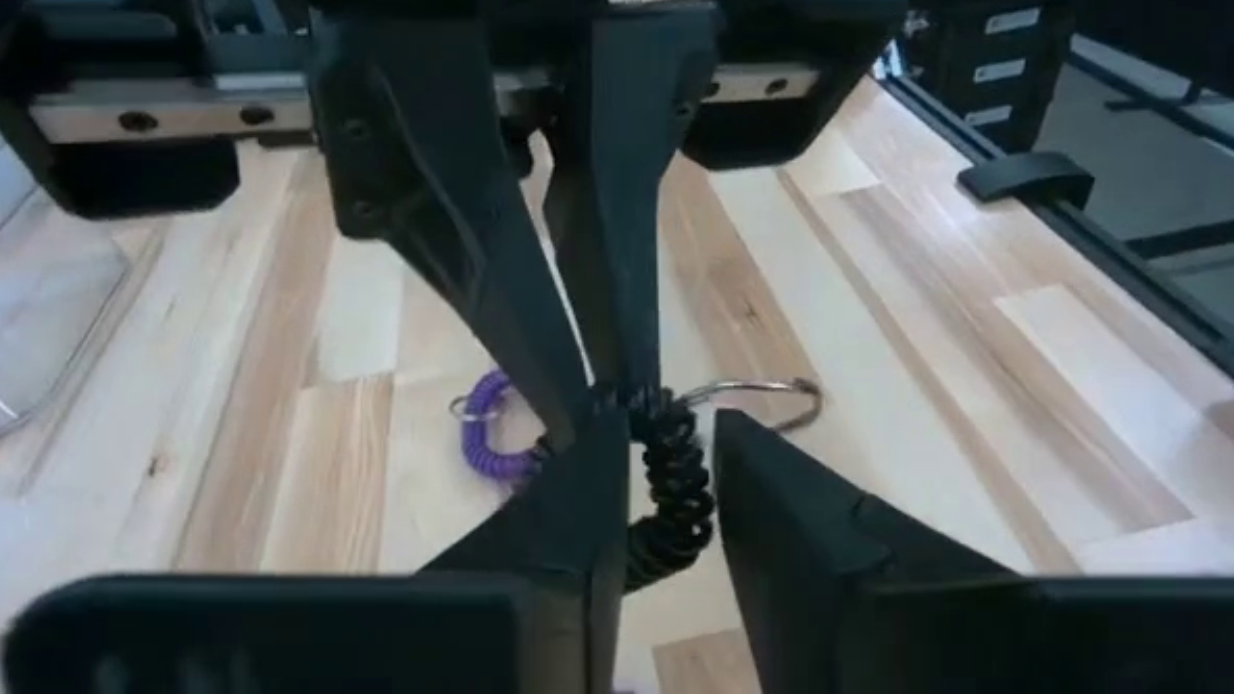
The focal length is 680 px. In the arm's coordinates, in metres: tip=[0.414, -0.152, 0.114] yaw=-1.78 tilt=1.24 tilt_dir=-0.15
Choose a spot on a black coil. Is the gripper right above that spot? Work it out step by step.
Black coil: pixel (672, 536)
Where the gripper would land: (675, 443)
Error right in the image ≈ -0.002 m
Error up in the image ≈ -0.014 m
Image right, in the arm's axes = (cos(yaw), sin(yaw)) = (cos(-1.78), sin(-1.78)) = (-0.208, -0.978)
Image up, in the arm's axes = (-sin(yaw), cos(yaw)) = (0.978, -0.208)
Move = error right * image right + error up * image up = -0.002 * (-0.208, -0.978) + (-0.014) * (0.978, -0.208) = (-0.013, 0.005) m
Goal = tip + move = (0.414, -0.152) + (-0.013, 0.005) = (0.401, -0.147) m
Length of the move = sqrt((-0.013)^2 + 0.005^2) = 0.014 m
Lined up (within 0.02 m)? 0.014 < 0.02, so yes
